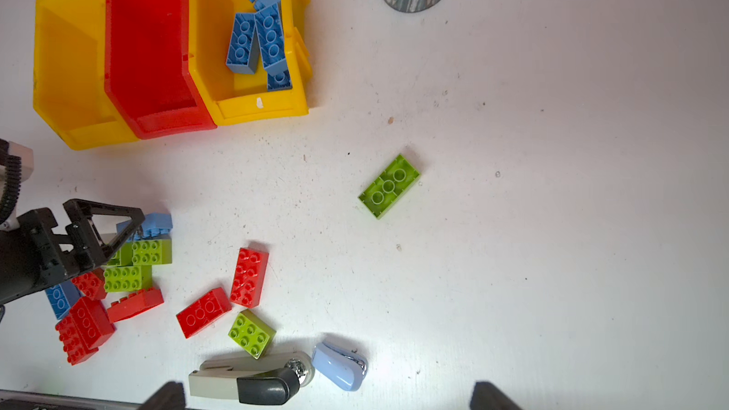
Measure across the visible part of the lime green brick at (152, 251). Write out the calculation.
True span ≈ 5.3 cm
Edge pixels: (132, 253), (171, 251)
Apparent span = √((171 - 132)² + (253 - 251)²) = 39 px
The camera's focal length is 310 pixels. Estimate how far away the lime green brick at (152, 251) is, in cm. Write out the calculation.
Depth = focal length × true span / apparent span = 310 × 5.3 / 39 = 42.1 cm
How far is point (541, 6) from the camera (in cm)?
32.1
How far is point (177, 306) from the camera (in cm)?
42.1
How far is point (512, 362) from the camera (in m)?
0.311
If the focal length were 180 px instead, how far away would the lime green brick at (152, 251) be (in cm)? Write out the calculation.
Depth = focal length × true span / apparent span = 180 × 5.3 / 39 = 24.5 cm
